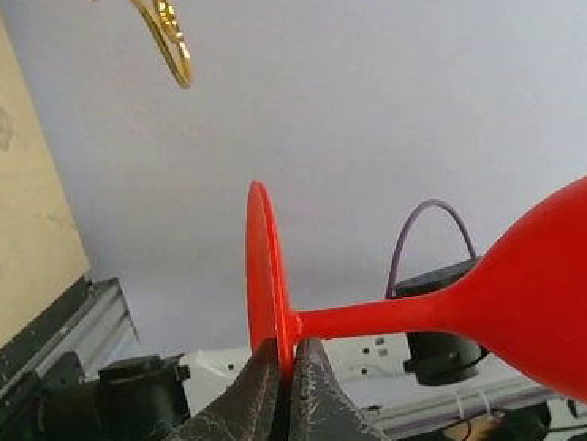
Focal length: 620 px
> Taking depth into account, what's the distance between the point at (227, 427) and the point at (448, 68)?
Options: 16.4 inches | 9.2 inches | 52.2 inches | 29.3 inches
29.3 inches
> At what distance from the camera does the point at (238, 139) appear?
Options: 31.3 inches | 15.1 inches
31.3 inches
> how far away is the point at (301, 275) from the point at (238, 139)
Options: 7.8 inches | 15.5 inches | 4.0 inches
7.8 inches
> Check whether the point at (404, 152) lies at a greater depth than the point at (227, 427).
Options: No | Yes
Yes
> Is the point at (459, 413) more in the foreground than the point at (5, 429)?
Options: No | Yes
No
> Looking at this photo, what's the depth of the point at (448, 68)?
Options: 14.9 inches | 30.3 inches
30.3 inches
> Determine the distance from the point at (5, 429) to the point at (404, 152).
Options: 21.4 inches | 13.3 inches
21.4 inches
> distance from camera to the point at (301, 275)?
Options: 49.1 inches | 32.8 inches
32.8 inches
